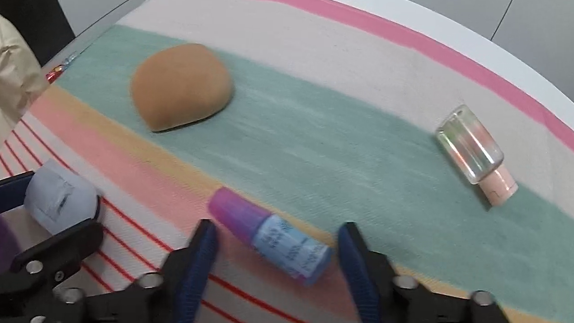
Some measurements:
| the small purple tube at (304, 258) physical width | 1.7 cm |
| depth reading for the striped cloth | 16.5 cm |
